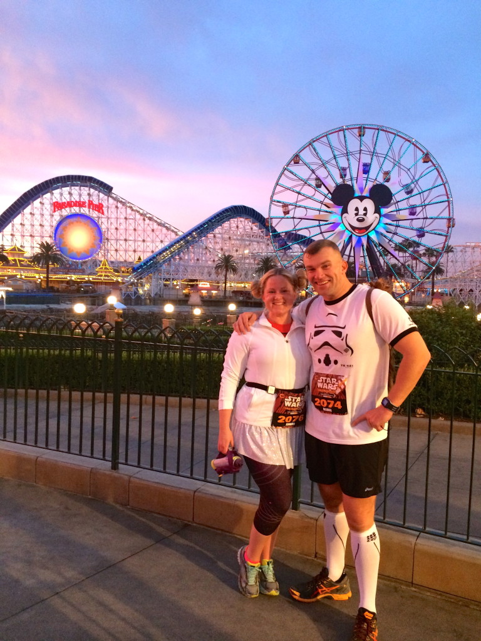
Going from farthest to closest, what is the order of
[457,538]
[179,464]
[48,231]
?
[48,231], [179,464], [457,538]

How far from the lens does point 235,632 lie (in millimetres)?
2768

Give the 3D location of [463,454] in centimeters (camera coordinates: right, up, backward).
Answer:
(238, -144, -580)

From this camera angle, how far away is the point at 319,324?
2744 mm

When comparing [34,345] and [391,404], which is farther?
[34,345]

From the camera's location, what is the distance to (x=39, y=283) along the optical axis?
68.6m

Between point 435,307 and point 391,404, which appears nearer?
point 391,404

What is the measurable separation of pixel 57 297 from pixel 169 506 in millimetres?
38675

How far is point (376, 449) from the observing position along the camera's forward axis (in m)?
2.66

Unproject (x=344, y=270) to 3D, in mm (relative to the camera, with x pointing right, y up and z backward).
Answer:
(531, 254, -2764)

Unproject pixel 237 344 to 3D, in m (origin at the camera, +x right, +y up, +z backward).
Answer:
(-0.02, -0.13, -2.95)

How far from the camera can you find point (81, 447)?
491 cm

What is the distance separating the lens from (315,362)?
2781mm

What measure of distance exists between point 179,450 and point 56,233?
198ft

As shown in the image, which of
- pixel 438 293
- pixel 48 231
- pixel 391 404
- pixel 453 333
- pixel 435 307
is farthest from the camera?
pixel 48 231

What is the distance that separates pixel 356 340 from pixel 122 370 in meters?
6.78

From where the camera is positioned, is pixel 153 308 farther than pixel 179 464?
Yes

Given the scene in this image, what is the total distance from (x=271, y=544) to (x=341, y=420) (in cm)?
98

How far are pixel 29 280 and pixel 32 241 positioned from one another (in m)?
6.78

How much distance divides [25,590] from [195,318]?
761 inches

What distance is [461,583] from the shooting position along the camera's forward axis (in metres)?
3.12

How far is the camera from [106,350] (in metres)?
4.93

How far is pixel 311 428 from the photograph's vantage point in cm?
280
